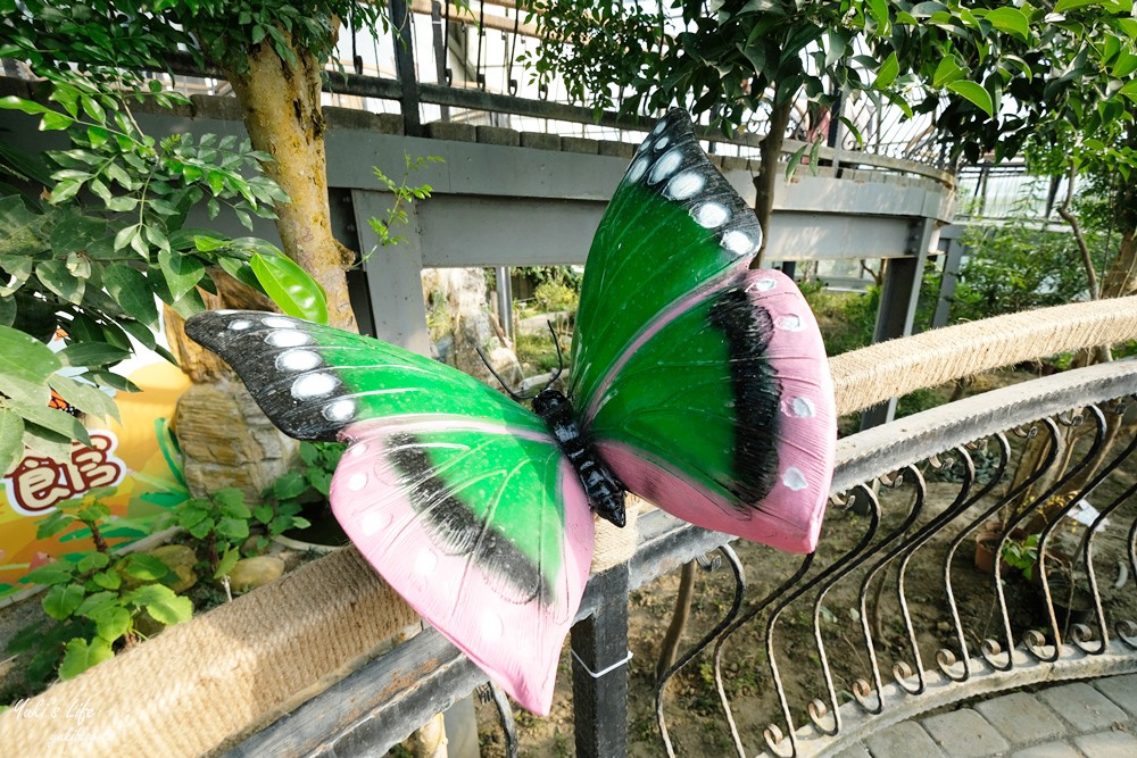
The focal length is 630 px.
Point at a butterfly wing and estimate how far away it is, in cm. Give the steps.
Location: (703, 356)
Opposite edges: (645, 141), (761, 540)
Size in the image = √((761 - 645)² + (540 - 141)²) = 416 px
Actual size ≈ 41.2 cm
Distance = focal length · actual size / size in the image = 630 · 41.2 / 416 = 62.4 cm
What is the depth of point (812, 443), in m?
0.51
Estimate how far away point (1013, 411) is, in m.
0.87
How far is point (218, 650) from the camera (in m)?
0.49
